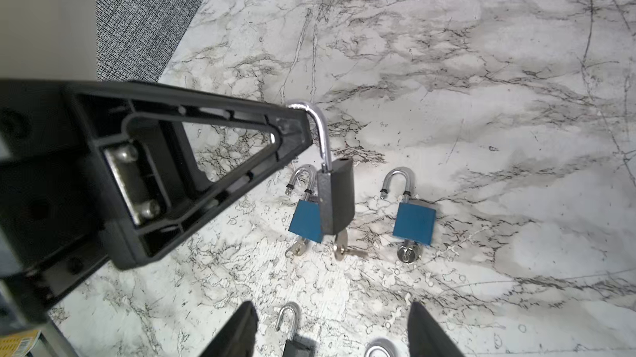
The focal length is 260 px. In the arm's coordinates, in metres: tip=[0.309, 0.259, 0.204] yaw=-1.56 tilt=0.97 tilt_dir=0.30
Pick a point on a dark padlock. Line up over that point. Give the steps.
Dark padlock: at (296, 353)
Where the gripper would land: (403, 306)
Offset right in the image ~ -0.110 m
Offset up in the image ~ -0.041 m
Image right, in the arm's axes = (cos(yaw), sin(yaw)) = (cos(-1.56), sin(-1.56)) = (0.011, -1.000)
Image up, in the arm's axes = (-sin(yaw), cos(yaw)) = (1.000, 0.011)
Move = offset right * image right + offset up * image up = -0.110 * (0.011, -1.000) + (-0.041) * (1.000, 0.011) = (-0.042, 0.110) m
New position = tip + move = (0.309, 0.259) + (-0.042, 0.110) = (0.267, 0.369) m
Distance to move = sqrt((-0.042)**2 + 0.110**2) = 0.118 m
Lined up already (within 0.02 m)? 0.118 >= 0.02, so no
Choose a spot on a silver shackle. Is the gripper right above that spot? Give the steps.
Silver shackle: at (374, 347)
Where the gripper would land: (403, 306)
Offset right in the image ~ -0.031 m
Offset up in the image ~ -0.033 m
Image right, in the arm's axes = (cos(yaw), sin(yaw)) = (cos(-1.56), sin(-1.56)) = (0.011, -1.000)
Image up, in the arm's axes = (-sin(yaw), cos(yaw)) = (1.000, 0.011)
Move = offset right * image right + offset up * image up = -0.031 * (0.011, -1.000) + (-0.033) * (1.000, 0.011) = (-0.033, 0.031) m
New position = tip + move = (0.309, 0.259) + (-0.033, 0.031) = (0.276, 0.290) m
Distance to move = sqrt((-0.033)**2 + 0.031**2) = 0.045 m
Lined up (within 0.02 m)? 0.045 >= 0.02, so no
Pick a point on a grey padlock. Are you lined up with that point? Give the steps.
Grey padlock: at (335, 177)
Where the gripper would land: (403, 306)
Offset right in the image ~ 0.003 m
Offset up in the image ~ 0.051 m
Image right, in the arm's axes = (cos(yaw), sin(yaw)) = (cos(-1.56), sin(-1.56)) = (0.011, -1.000)
Image up, in the arm's axes = (-sin(yaw), cos(yaw)) = (1.000, 0.011)
Move = offset right * image right + offset up * image up = 0.003 * (0.011, -1.000) + 0.051 * (1.000, 0.011) = (0.051, -0.002) m
New position = tip + move = (0.309, 0.259) + (0.051, -0.002) = (0.360, 0.257) m
Distance to move = sqrt(0.051**2 + (-0.002)**2) = 0.051 m
Lined up (within 0.02 m)? 0.051 >= 0.02, so no
